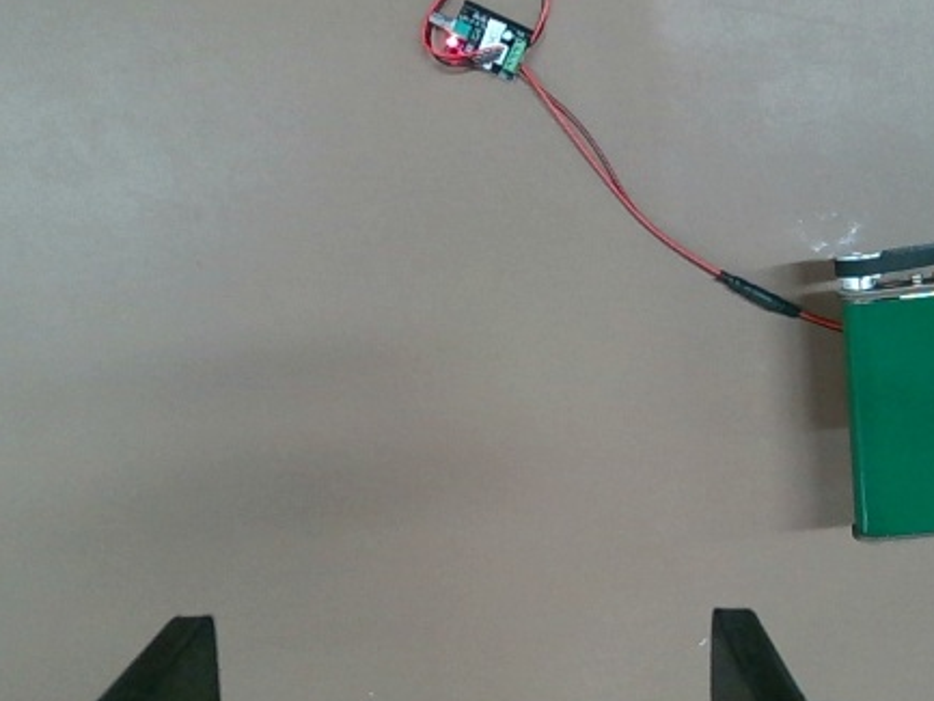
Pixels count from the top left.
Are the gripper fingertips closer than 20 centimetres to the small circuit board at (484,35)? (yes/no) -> no
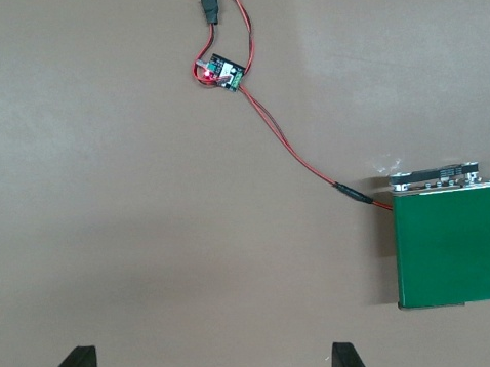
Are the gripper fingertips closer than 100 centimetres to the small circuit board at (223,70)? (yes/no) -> yes
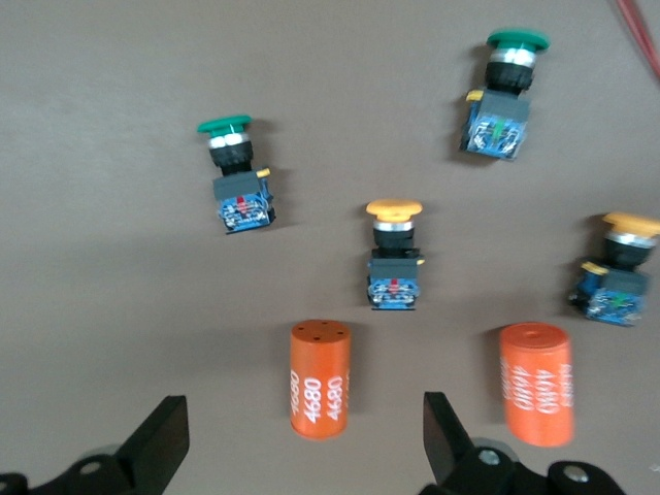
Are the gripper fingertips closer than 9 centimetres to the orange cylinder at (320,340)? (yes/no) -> no
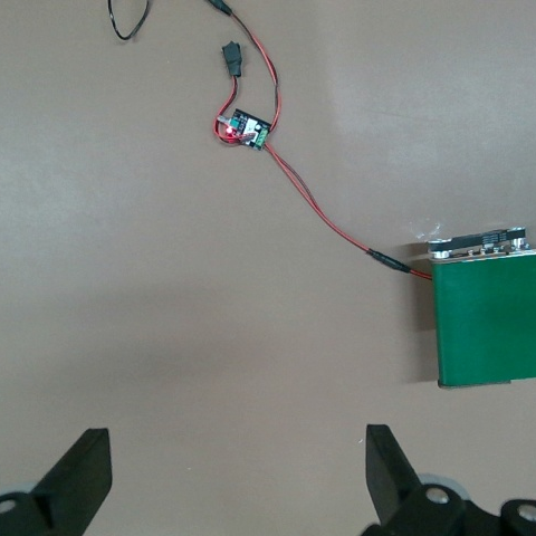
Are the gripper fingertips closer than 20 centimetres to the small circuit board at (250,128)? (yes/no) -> no
